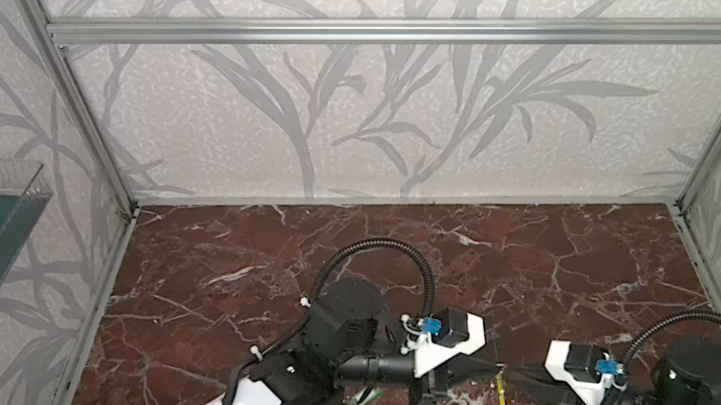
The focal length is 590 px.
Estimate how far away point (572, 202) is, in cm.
126.9
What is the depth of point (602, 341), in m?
1.027
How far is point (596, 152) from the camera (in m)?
1.201
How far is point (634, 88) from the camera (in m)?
1.082
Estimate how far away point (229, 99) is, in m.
1.087
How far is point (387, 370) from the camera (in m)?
0.633
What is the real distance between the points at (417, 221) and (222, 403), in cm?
75.0
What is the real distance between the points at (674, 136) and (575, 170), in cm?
19.6
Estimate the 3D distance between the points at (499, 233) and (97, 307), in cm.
79.9
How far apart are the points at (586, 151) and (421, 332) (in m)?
0.772
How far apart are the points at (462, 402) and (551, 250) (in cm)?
38.4
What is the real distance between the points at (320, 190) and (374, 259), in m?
0.218
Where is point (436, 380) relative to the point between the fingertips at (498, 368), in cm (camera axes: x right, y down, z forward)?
-7.6, 0.2, -5.5
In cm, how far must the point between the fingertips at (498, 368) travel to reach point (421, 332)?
13.7
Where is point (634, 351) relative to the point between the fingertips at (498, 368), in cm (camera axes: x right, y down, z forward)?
11.1, -3.7, -10.6
